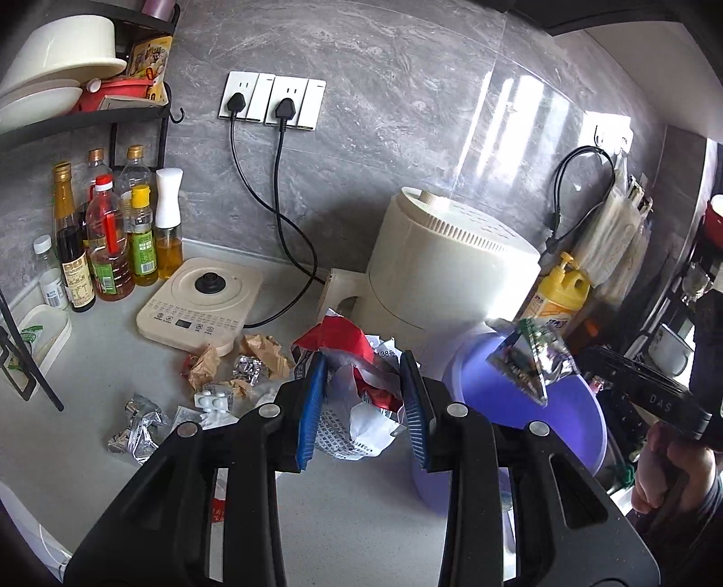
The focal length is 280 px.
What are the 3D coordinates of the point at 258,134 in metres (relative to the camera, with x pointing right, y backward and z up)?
(-0.172, -0.393, 0.261)

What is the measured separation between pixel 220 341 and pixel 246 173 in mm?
289

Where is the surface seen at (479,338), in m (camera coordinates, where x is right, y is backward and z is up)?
(0.122, -0.263, -0.050)

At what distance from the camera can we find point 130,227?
347 millimetres

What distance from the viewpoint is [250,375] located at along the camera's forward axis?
306mm

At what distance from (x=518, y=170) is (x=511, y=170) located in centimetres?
1.6

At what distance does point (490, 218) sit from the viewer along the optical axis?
38.9 cm

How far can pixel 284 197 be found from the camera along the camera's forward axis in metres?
0.456

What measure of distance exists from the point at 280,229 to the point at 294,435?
452 millimetres

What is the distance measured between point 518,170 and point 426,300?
35.2 centimetres

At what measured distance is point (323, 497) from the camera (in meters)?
0.232

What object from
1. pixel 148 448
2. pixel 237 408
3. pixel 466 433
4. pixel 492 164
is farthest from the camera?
pixel 492 164

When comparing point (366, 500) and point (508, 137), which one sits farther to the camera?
point (508, 137)

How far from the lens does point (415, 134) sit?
403mm

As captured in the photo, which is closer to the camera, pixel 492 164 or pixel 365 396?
pixel 365 396

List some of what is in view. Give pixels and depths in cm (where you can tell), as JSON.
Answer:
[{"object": "cream induction plate", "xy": [204, 303], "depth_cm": 39.1}, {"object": "worktop", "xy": [91, 375]}]

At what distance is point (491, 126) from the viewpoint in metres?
0.387

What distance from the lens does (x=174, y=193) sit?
1.235 ft
